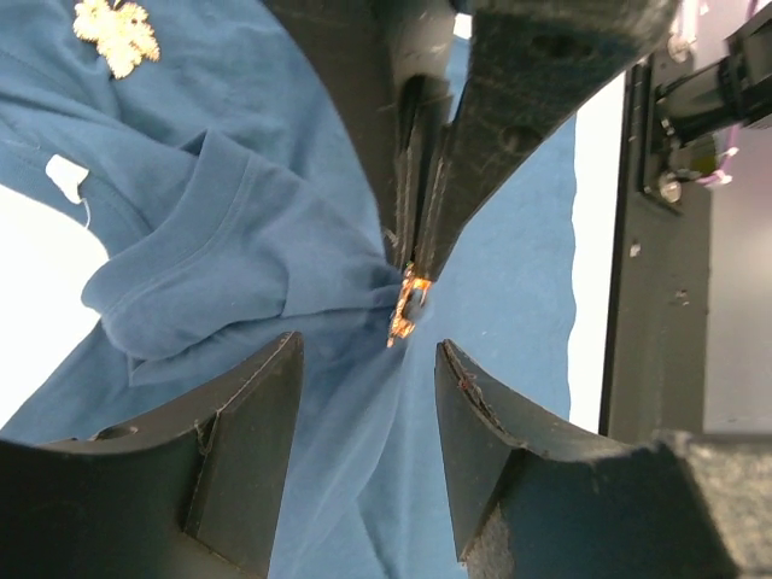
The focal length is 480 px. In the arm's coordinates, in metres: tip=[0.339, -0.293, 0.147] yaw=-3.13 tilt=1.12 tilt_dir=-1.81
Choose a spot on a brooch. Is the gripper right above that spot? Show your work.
Brooch: at (122, 33)
Spot straight below the gripper: (271, 359)
Error right in the picture: about -0.089 m
Error up in the picture: about 0.164 m
Picture right, in the arm's axes = (cos(yaw), sin(yaw)) = (cos(-3.13), sin(-3.13)) = (-1.000, -0.012)
Picture up, in the arm's axes = (-sin(yaw), cos(yaw)) = (0.012, -1.000)
Move = error right * picture right + error up * picture up = -0.089 * (-1.000, -0.012) + 0.164 * (0.012, -1.000) = (0.091, -0.163) m
Target = tip + move = (0.339, -0.293) + (0.091, -0.163) = (0.430, -0.456) m
Distance to move = sqrt(0.091^2 + (-0.163)^2) = 0.187 m
Lined up (within 0.02 m)? 0.187 >= 0.02, so no
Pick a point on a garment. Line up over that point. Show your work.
Garment: at (226, 192)
Spot straight below the gripper: (271, 359)
Error right in the picture: about -0.033 m
Error up in the picture: about 0.082 m
Picture right, in the arm's axes = (cos(yaw), sin(yaw)) = (cos(-3.13), sin(-3.13)) = (-1.000, -0.012)
Picture up, in the arm's axes = (-sin(yaw), cos(yaw)) = (0.012, -1.000)
Move = error right * picture right + error up * picture up = -0.033 * (-1.000, -0.012) + 0.082 * (0.012, -1.000) = (0.034, -0.082) m
Target = tip + move = (0.339, -0.293) + (0.034, -0.082) = (0.373, -0.375) m
Distance to move = sqrt(0.034^2 + (-0.082)^2) = 0.089 m
Lined up before moving (within 0.02 m)? 0.089 >= 0.02, so no
